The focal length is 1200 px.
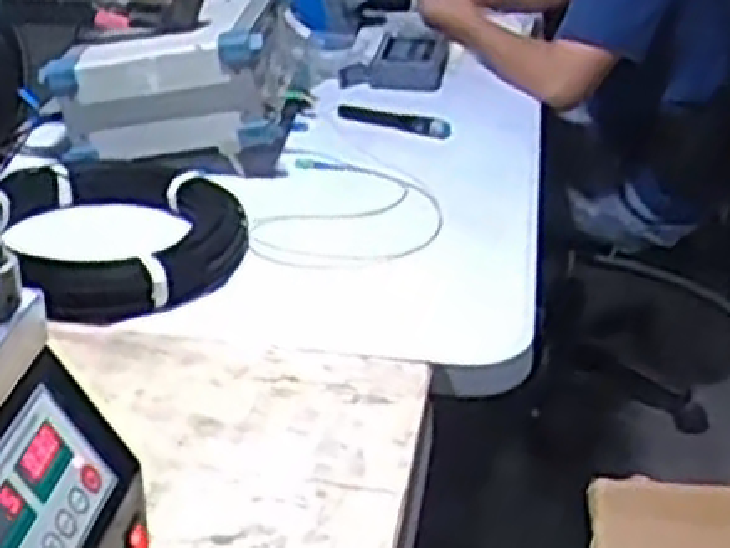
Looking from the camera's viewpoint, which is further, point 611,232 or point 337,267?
point 611,232

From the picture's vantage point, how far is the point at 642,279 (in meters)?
2.39

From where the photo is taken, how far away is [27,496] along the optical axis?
0.73 metres

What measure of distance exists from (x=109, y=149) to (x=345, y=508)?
2.659 ft

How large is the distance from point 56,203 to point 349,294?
38.4 cm

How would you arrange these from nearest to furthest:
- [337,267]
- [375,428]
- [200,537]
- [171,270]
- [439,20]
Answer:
1. [200,537]
2. [375,428]
3. [171,270]
4. [337,267]
5. [439,20]

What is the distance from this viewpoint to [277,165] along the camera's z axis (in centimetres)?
158.5

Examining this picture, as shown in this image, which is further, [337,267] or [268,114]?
[268,114]

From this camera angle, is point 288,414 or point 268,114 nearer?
point 288,414

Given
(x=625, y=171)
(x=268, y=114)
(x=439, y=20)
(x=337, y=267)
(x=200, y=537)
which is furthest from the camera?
(x=625, y=171)

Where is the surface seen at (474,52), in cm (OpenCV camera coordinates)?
(17.6, -35.6, 193.2)

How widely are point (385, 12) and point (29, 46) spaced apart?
0.75 metres

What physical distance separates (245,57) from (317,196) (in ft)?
0.65

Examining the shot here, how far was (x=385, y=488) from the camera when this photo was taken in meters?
0.98

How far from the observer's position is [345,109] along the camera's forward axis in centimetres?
175.1

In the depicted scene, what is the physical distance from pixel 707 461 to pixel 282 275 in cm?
132.2

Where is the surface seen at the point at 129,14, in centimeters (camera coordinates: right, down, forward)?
(-31.2, -34.5, 156.5)

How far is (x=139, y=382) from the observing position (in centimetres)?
109.3

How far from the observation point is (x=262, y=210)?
147.2 centimetres

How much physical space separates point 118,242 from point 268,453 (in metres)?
0.51

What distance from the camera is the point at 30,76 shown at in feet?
5.19

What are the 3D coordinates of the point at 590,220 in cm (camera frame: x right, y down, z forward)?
(36.7, -8.8, 198.1)

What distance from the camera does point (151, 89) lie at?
1517mm
